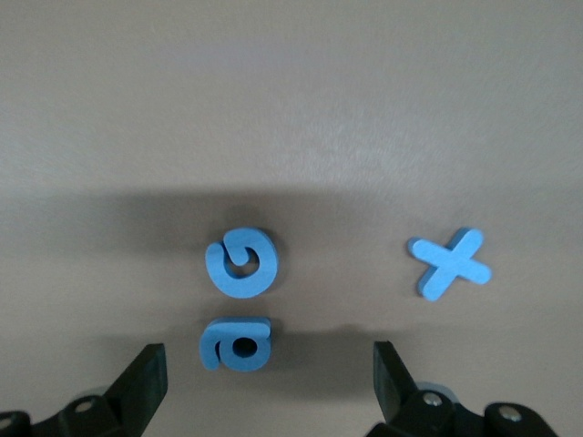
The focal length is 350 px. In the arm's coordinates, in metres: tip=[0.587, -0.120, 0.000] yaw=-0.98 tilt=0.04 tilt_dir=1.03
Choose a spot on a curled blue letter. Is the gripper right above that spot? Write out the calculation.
Curled blue letter: at (235, 341)
Where the gripper would land: (270, 348)
Offset right in the picture: about -0.016 m
Offset up in the picture: about 0.003 m
Picture right, in the arm's axes = (cos(yaw), sin(yaw)) = (cos(-0.98), sin(-0.98)) = (0.557, -0.830)
Picture up, in the arm's axes = (-sin(yaw), cos(yaw)) = (0.830, 0.557)
Move = offset right * picture right + offset up * picture up = -0.016 * (0.557, -0.830) + 0.003 * (0.830, 0.557) = (-0.006, 0.015) m
New position = tip + move = (0.587, -0.120) + (-0.006, 0.015) = (0.581, -0.105) m
Distance to move = sqrt((-0.006)^2 + 0.015^2) = 0.016 m
Lined up (within 0.02 m)? 0.016 < 0.02, so yes
